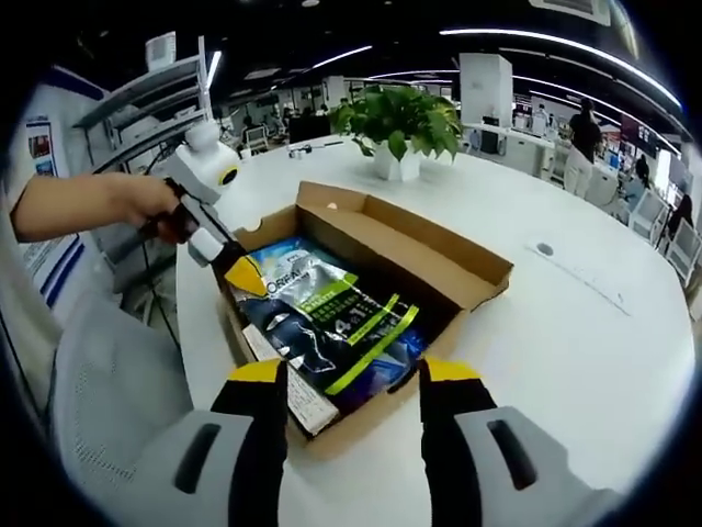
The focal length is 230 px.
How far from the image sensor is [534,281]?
28.4 centimetres

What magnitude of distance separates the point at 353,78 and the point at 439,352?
23.698ft

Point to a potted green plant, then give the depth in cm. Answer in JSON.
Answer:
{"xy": [400, 126], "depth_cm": 50.5}

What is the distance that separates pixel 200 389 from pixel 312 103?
22.474 feet

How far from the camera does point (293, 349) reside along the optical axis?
17.3cm

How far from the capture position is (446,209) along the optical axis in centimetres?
48.4

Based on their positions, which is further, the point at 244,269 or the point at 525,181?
the point at 525,181

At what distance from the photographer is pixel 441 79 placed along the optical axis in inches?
175.14

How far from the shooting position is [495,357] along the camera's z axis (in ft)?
0.680

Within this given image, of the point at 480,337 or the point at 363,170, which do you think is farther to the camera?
the point at 363,170

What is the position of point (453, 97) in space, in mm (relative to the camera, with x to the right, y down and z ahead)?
(2506, -4032, 4278)

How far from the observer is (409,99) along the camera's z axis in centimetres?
45.2

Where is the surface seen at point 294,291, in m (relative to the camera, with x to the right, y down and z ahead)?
(-0.061, 0.033, 0.238)

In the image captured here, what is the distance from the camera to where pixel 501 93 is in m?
3.235

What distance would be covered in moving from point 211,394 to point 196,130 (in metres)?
0.287

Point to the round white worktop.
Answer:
(569, 329)

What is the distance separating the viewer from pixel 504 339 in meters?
0.222

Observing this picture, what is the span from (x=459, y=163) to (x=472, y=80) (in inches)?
200.97

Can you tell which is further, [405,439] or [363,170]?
[363,170]
